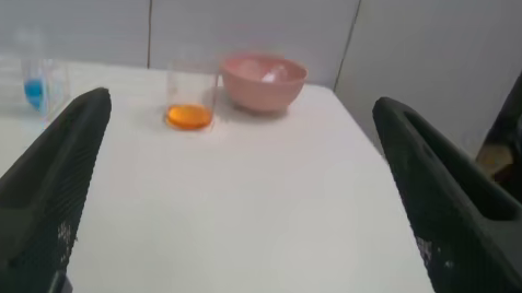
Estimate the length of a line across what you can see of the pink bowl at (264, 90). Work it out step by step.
Actual size ≈ 12.6 cm
Opposite edges: (223, 83), (303, 83)
Size in the image = 303 − 223 = 80 px
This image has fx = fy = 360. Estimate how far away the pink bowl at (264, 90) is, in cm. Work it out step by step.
Depth = focal length × actual size / size in the image = 360 × 12.6 / 80 = 56.7 cm
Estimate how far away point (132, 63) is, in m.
0.737
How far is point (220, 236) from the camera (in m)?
0.349
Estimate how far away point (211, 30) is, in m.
0.707
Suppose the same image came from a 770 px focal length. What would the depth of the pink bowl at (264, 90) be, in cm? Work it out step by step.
Depth = focal length × actual size / size in the image = 770 × 12.6 / 80 = 121.3 cm
